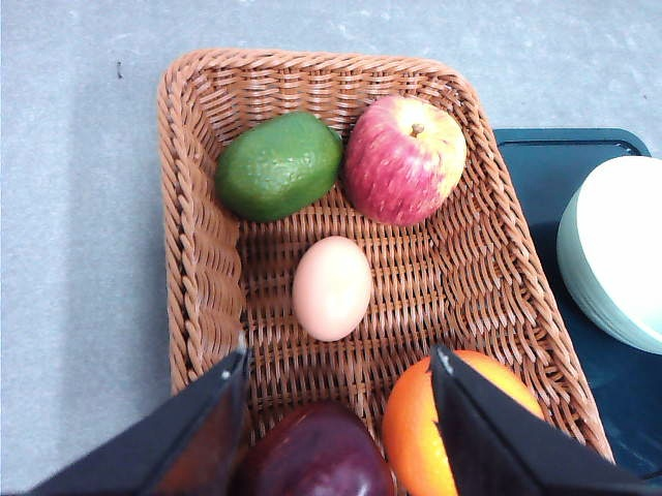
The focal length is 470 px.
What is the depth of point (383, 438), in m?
0.23
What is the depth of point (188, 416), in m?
0.09
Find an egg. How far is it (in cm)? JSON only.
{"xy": [331, 288], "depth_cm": 24.7}
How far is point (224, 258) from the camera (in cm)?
26.0
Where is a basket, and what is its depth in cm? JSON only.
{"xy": [198, 259], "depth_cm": 22.5}
